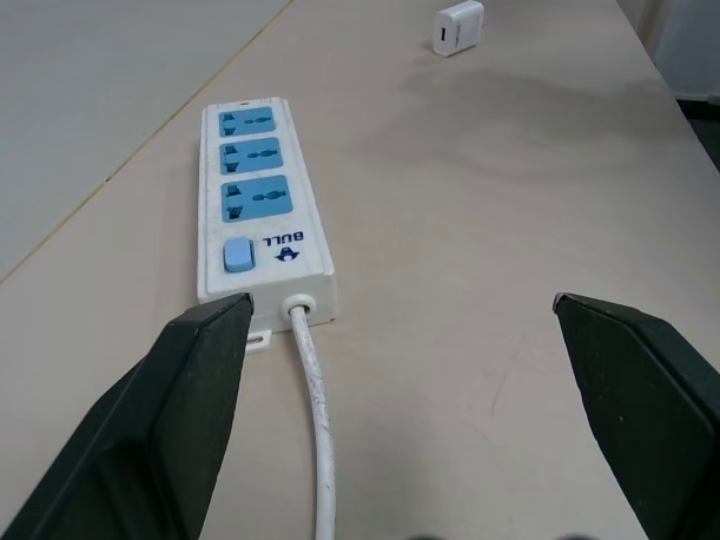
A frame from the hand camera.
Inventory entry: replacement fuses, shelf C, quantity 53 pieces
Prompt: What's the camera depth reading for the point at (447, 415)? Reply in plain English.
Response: Around 18.1 centimetres.

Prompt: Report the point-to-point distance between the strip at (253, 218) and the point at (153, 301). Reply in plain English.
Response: Roughly 7.2 centimetres.

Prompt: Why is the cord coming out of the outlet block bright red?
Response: It isn't red; the cord is white.

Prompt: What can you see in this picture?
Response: A white power strip with blue sockets and a cord, a small white plug-like adapter, a pale surface and two dark gripper fingers.

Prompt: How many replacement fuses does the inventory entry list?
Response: The entry lists 53 pieces.

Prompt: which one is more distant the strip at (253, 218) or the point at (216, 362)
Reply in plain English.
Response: The more distant is the strip at (253, 218).

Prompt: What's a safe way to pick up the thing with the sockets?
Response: Grip its body by the sides, don't pull the cord.

